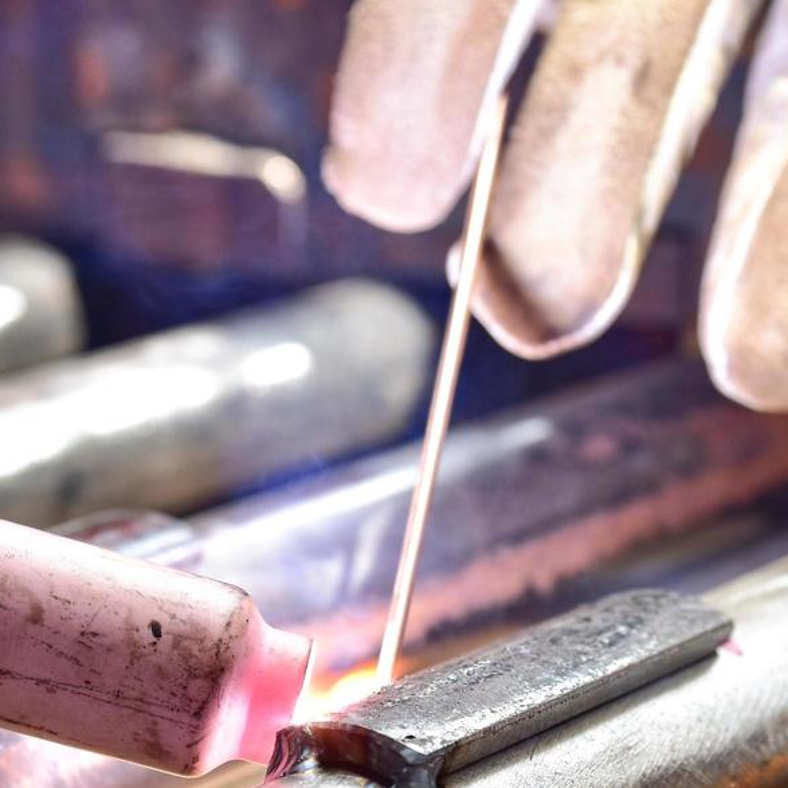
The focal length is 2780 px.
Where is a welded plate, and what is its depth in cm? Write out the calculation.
Location: (505, 696)
Endpoints: (271, 775), (721, 612)
Span in the image = sqrt((721 - 271)^2 + (775 - 612)^2) = 479 px
Actual span: about 6.1 cm
Distance from the camera = focal length * actual span / span in the image = 2780 * 6.1 / 479 = 35.4 cm
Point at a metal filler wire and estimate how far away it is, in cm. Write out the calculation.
Location: (446, 389)
Endpoints: (385, 679), (505, 94)
Span in the image = sqrt((505 - 385)^2 + (679 - 94)^2) = 597 px
Actual span: about 9.4 cm
Distance from the camera = focal length * actual span / span in the image = 2780 * 9.4 / 597 = 43.8 cm
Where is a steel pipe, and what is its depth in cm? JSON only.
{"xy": [183, 414], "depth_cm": 53.5}
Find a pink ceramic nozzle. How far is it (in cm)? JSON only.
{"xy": [120, 654], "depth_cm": 33.1}
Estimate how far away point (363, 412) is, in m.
0.576
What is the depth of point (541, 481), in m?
0.519
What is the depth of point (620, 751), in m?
0.357
